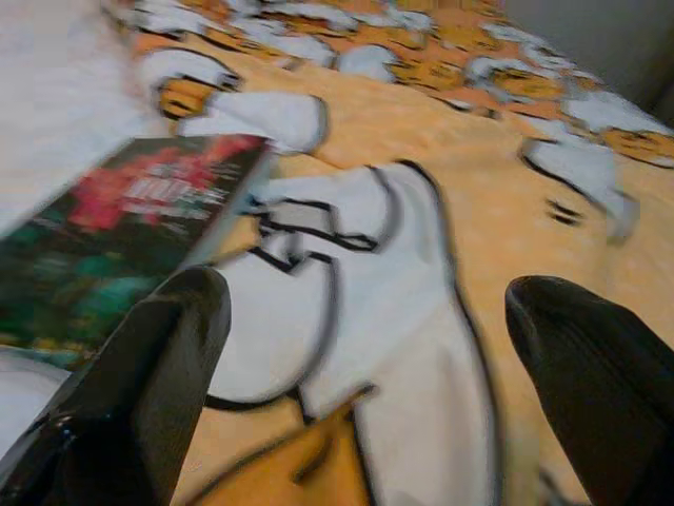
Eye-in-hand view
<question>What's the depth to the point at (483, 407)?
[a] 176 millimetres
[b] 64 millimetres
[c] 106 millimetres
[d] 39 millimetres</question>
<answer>[a] 176 millimetres</answer>
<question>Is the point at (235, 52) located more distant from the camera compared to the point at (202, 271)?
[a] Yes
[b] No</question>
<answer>[a] Yes</answer>
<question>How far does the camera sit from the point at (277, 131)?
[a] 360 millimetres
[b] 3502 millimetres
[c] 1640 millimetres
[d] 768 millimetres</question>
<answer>[a] 360 millimetres</answer>
